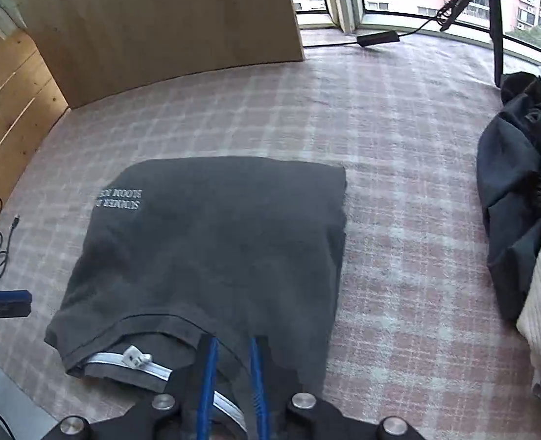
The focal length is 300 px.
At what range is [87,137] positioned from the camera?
0.504m

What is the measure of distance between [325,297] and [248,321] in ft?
0.207

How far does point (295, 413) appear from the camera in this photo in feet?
0.224

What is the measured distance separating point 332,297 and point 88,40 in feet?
2.036

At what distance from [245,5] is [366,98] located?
0.230 meters

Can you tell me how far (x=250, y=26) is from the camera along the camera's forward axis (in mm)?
411

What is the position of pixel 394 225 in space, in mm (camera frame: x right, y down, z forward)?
(121, 2, 279)

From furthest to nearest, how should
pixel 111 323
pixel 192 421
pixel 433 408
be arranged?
1. pixel 111 323
2. pixel 433 408
3. pixel 192 421

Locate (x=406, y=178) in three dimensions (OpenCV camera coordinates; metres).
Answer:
(0.148, -0.049, 0.304)

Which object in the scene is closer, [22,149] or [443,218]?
[443,218]

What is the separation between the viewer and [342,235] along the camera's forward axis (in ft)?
0.844

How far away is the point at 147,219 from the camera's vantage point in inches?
10.55

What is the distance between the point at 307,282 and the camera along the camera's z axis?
0.768 ft

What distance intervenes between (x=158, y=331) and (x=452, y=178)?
1.106 ft

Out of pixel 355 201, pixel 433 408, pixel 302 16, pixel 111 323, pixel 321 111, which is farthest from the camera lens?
pixel 302 16

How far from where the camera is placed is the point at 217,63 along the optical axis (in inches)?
18.81

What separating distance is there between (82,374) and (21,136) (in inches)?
24.61

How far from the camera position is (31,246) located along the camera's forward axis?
388 mm

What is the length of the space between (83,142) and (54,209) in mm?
160

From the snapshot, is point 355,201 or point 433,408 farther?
point 355,201

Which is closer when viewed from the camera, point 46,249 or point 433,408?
point 433,408

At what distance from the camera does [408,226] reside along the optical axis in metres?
0.275

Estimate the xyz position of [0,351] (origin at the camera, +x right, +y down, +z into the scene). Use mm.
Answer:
(-412, 187, 289)
